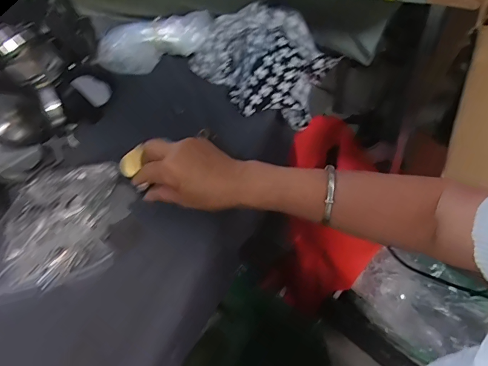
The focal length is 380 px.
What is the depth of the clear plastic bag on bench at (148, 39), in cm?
63.2
